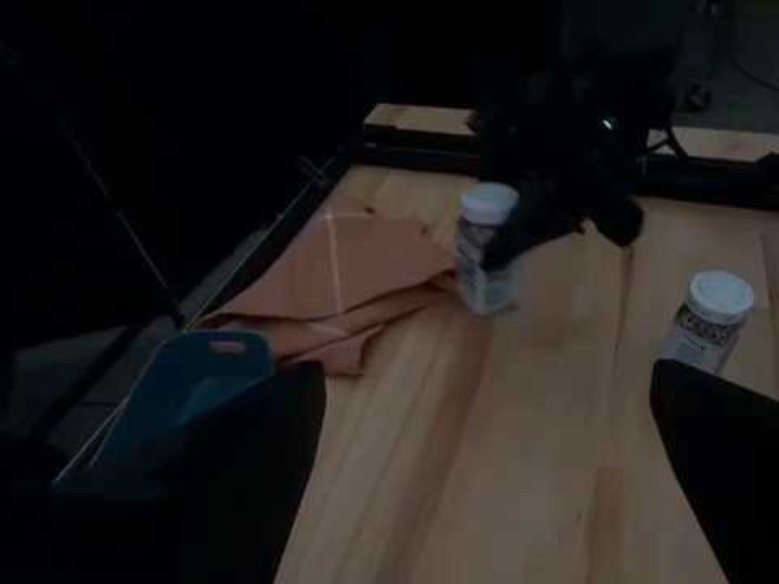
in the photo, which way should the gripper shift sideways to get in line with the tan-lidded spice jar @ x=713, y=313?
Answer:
Right
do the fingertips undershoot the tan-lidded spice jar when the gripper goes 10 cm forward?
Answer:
Yep
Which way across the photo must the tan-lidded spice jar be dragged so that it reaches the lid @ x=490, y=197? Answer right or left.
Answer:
Left
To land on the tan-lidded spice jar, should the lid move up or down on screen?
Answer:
Down
